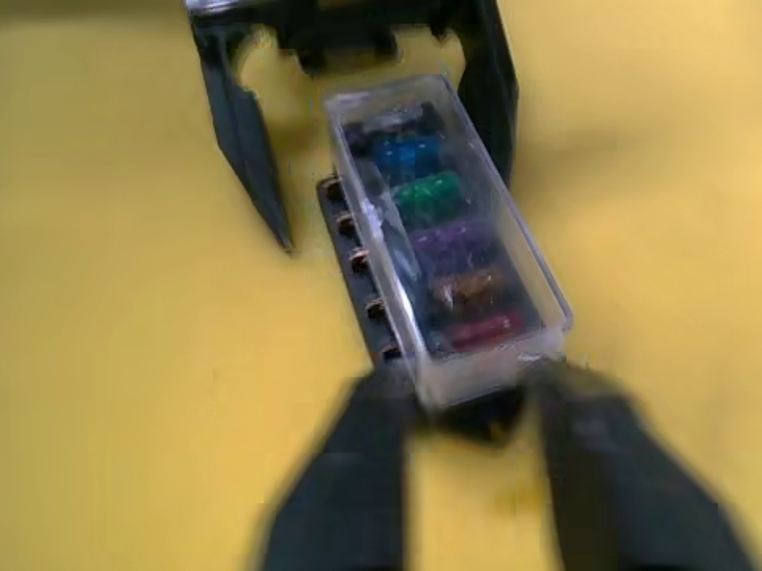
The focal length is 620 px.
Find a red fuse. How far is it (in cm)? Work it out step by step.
Pixel: (483, 333)
Edge pixels: (451, 340), (523, 322)
Size in pixels = sqrt((523 - 451)^2 + (340 - 322)^2) = 74 px
Real size ≈ 2.1 cm
Distance from the camera = focal length * real size / size in pixels = 620 * 2.1 / 74 = 17.6 cm
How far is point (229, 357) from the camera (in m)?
0.193
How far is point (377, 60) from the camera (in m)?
0.240
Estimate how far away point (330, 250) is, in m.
0.212
